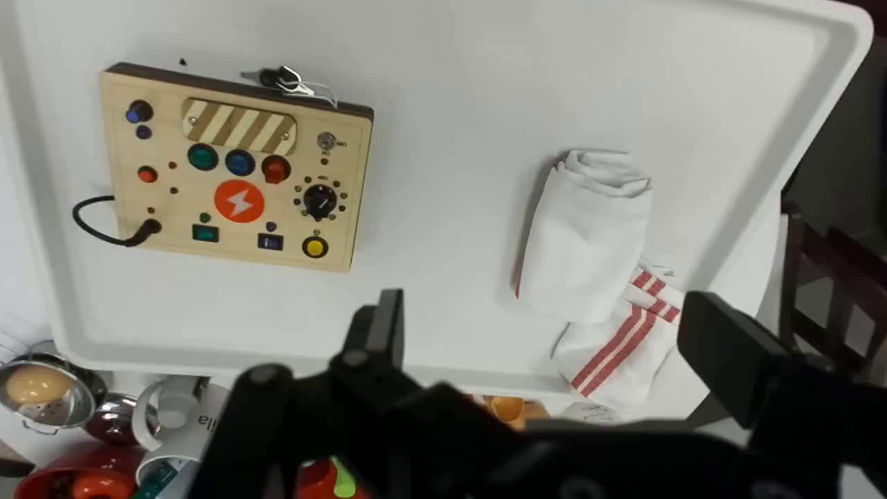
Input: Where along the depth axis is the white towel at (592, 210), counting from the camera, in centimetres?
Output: Close to 44.9cm.
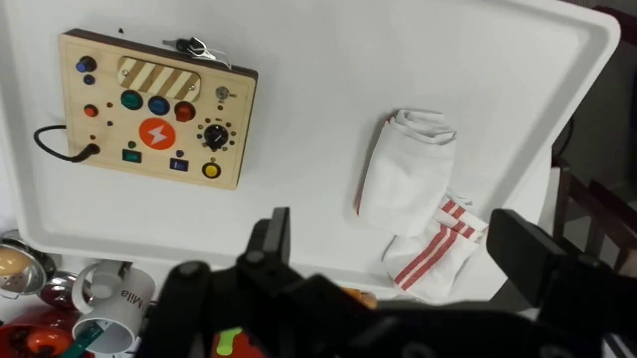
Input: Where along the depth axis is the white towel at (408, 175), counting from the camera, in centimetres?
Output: Close to 46.1cm.
